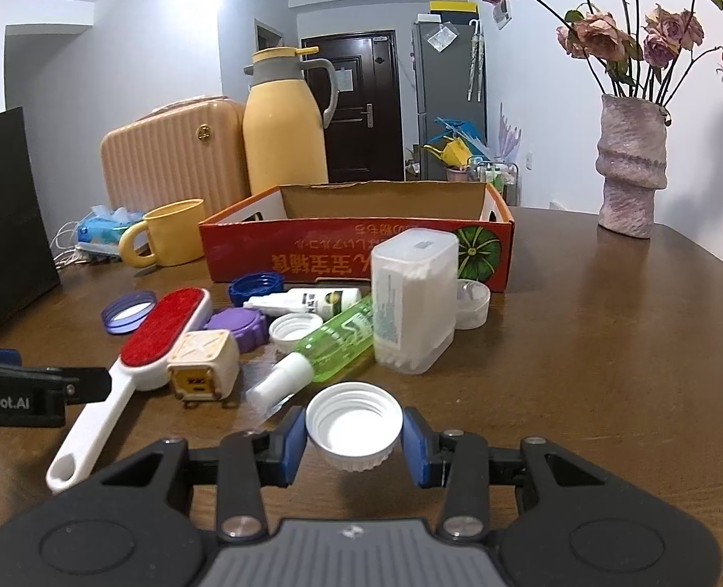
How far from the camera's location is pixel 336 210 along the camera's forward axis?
58.4 cm

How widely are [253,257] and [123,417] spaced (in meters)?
0.220

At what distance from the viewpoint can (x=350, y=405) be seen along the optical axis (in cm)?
14.5

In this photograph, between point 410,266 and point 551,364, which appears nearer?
point 410,266

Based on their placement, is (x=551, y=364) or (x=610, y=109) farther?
(x=610, y=109)

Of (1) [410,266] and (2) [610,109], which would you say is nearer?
(1) [410,266]

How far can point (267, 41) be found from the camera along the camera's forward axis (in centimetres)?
338.0

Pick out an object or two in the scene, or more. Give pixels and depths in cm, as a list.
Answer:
- white cap (354, 428): 13.7 cm

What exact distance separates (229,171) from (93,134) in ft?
10.838

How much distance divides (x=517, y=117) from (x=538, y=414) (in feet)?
7.037

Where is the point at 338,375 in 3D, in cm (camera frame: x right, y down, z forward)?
(-1.6, 5.6, 25.4)

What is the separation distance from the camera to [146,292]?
1.230 feet

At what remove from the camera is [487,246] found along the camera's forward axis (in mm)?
332

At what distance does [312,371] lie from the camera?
0.755 ft

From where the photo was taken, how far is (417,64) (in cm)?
263.7

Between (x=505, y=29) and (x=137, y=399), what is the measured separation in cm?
255.3

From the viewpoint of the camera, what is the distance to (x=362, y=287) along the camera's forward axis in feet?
1.240

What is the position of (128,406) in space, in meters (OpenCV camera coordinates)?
(-0.171, 0.079, 0.229)
